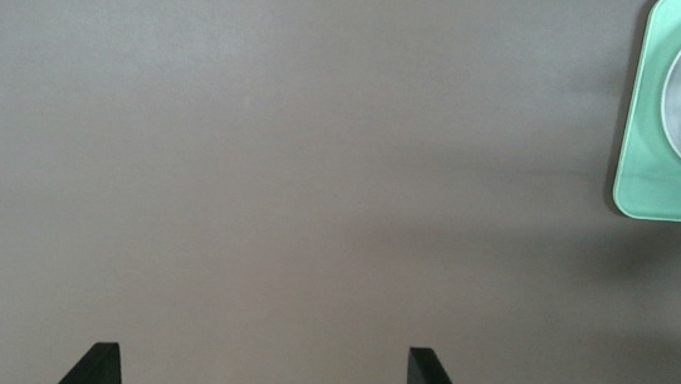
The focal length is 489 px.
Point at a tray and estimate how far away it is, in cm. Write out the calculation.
Pixel: (656, 136)
Edge pixels: (651, 6), (651, 219)
Apparent size = 219 − 6 = 213 px
True size ≈ 24.9 cm
Depth = focal length × true size / apparent size = 489 × 24.9 / 213 = 57.2 cm
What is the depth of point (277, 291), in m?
0.641
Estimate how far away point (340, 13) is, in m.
0.569
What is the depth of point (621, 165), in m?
0.581
